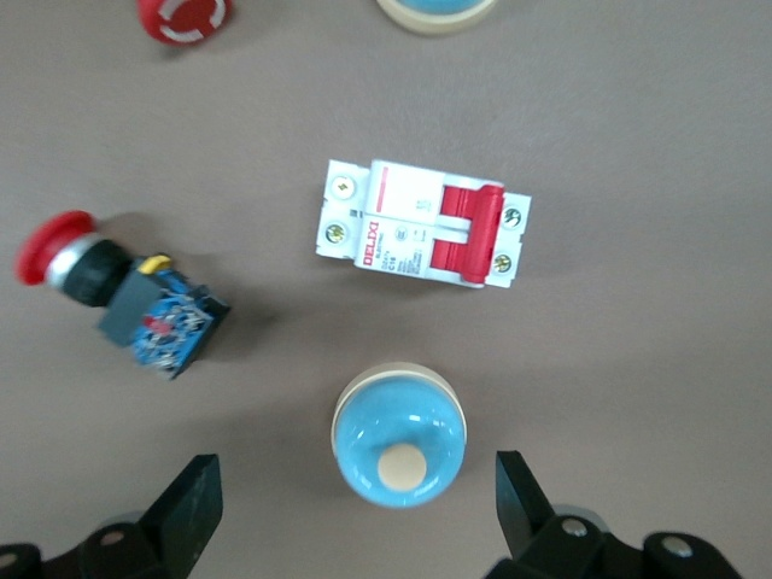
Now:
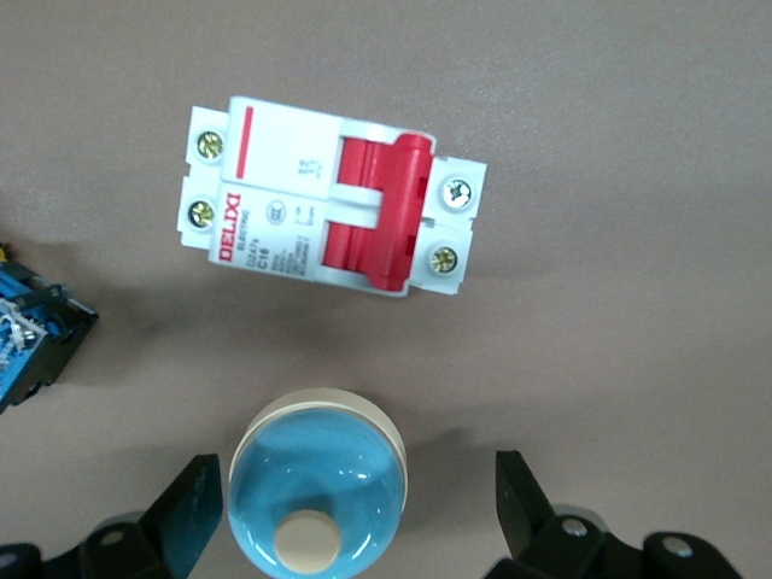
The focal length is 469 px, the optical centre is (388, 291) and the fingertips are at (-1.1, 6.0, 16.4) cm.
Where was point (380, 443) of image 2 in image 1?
[447, 400]
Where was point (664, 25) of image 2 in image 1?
[656, 87]
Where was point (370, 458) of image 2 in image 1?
[442, 410]
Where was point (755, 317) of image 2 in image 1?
[731, 306]
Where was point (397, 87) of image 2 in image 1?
[457, 136]
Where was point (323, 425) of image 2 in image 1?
[408, 386]
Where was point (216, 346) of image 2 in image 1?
[320, 330]
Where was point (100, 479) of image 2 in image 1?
[229, 432]
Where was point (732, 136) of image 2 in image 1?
[710, 168]
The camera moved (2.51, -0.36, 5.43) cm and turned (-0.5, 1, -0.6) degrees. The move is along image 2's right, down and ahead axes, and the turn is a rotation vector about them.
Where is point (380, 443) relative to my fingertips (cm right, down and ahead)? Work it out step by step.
Same point in image 1: (447, 400)
Lens distortion: small
Corrected for the turn = (447, 400) rotated by (0.5, -1, 0.6) degrees = (437, 396)
Disparity in x = 437 - 380 = 57 px
Pixels from centre = 437 - 388 = 49 px
Depth = (focal length × move right - pixels from centre × move ahead) / disparity = (469 × 2.51 - 49 × 5.43) / 57 = (1177.19 - 266.07) / 57 = 911.12 / 57 = 16.0 cm
Right of the camera = (x - centre x) × depth / focal length = (380 - 388) × 16.0 / 469 = -0.3 cm
Down from the camera = (y - centre y) × depth / focal length = (443 - 291) × 16.0 / 469 = 5.2 cm
Offset = (right, down, depth) - fingertips = (-0.3, 5.2, 16.0) - (-1.1, 6.0, 16.4) = (0.8, -0.8, -0.4) cm
Would the fingertips close on that exact spot? yes
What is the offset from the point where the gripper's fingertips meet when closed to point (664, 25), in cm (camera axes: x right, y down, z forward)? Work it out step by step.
Same point in image 1: (656, 87)
Lens distortion: small
Corrected for the turn = (656, 87) rotated by (0.5, -1, 0.6) degrees = (648, 87)
Disparity in y = 87 - 25 = 62 px
Pixels from centre = 87 - 291 = -204 px
Depth = (focal length × move down - pixels from centre × move ahead) / disparity = (469 × (-0.36) - (-204) × 5.43) / 62 = (-168.84 - (-1107.72)) / 62 = 938.88 / 62 = 15.1 cm
Right of the camera ≈ 9.0 cm
Down from the camera ≈ -8.6 cm
Offset = (right, down, depth) - fingertips = (9.0, -8.6, 15.1) - (-1.1, 6.0, 16.4) = (10.1, -14.6, -1.3) cm
Would the fingertips close on that exact spot? no
